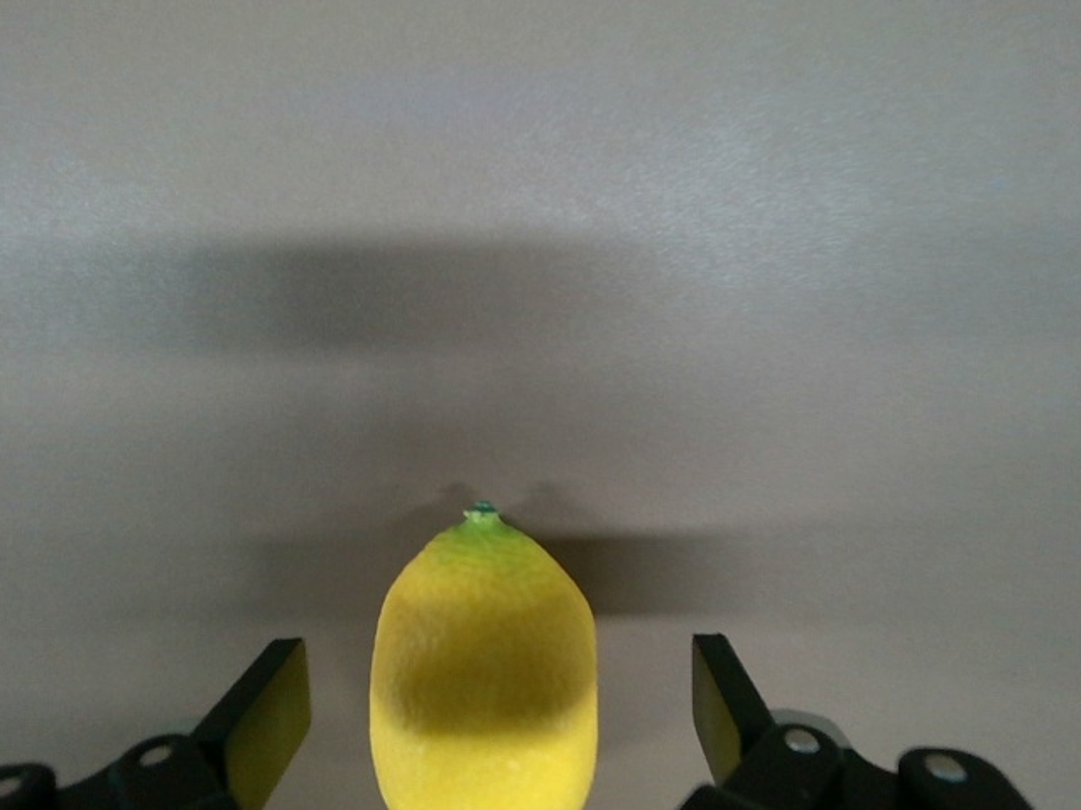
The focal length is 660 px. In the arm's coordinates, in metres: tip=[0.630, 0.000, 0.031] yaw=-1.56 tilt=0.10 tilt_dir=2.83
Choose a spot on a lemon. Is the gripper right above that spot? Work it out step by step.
Lemon: at (485, 667)
Where the gripper would land: (501, 645)
Offset right in the picture: about -0.002 m
Offset up in the picture: about 0.005 m, ignoring height (the point only appears below the landing spot because of the viewpoint)
Picture right, in the arm's axes = (cos(yaw), sin(yaw)) = (cos(-1.56), sin(-1.56)) = (0.011, -1.000)
Picture up, in the arm's axes = (-sin(yaw), cos(yaw)) = (1.000, 0.011)
Move = offset right * picture right + offset up * picture up = -0.002 * (0.011, -1.000) + 0.005 * (1.000, 0.011) = (0.005, 0.002) m
New position = tip + move = (0.630, 0.000) + (0.005, 0.002) = (0.635, 0.002) m
Length of the move = sqrt(0.005^2 + 0.002^2) = 0.005 m
Lined up (within 0.02 m)? 0.005 < 0.02, so yes
